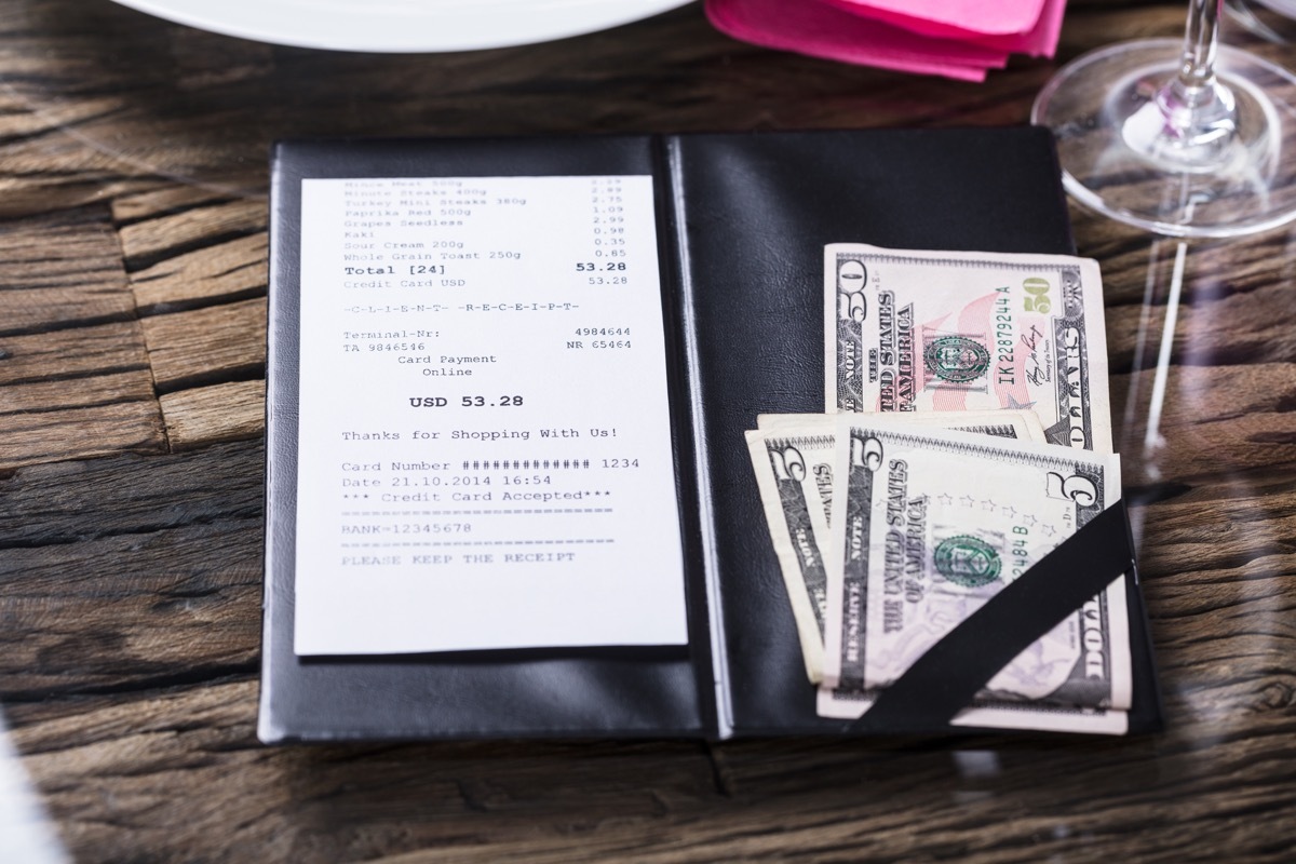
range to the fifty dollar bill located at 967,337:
484 millimeters.
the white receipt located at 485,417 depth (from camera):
467 millimeters.
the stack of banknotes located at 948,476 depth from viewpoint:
459 millimeters.
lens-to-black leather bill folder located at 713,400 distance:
474 millimeters.
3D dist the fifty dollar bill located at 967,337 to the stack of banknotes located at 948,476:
43 millimeters.
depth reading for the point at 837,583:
445 millimeters.
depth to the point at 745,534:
455 millimeters.
